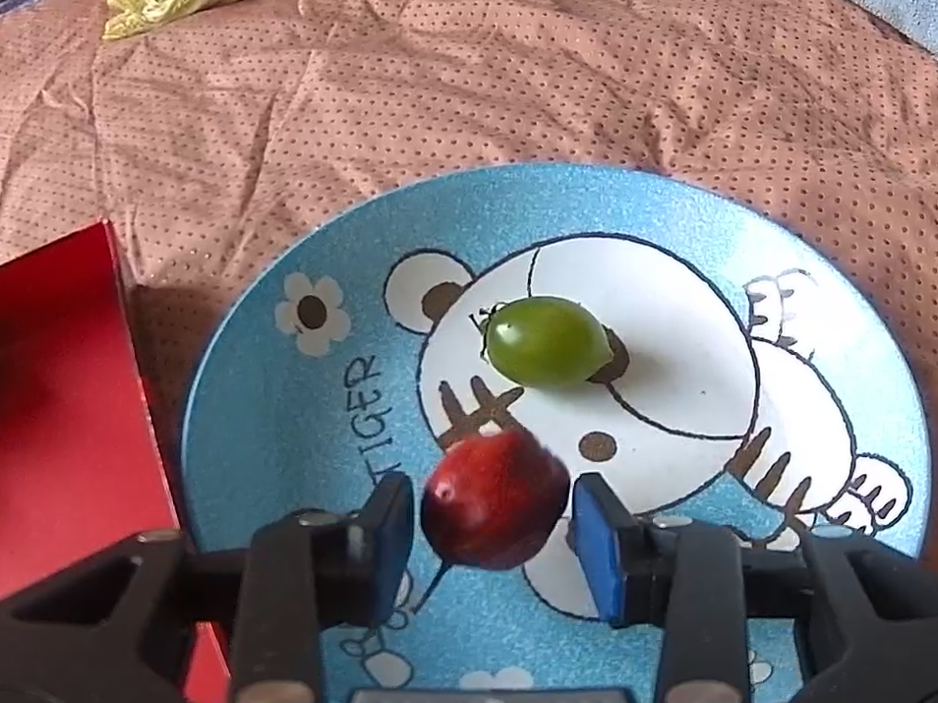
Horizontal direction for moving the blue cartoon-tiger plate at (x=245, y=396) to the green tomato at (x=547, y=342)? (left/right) right
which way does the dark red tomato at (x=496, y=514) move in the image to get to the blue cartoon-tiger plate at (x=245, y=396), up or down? up
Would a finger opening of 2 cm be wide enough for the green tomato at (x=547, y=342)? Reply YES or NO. NO
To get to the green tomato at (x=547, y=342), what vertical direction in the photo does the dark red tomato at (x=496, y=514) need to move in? up
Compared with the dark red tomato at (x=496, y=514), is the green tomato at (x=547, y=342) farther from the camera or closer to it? farther
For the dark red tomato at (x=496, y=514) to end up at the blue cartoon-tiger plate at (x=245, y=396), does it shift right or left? left
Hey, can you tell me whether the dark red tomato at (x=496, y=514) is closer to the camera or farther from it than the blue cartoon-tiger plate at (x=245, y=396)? closer
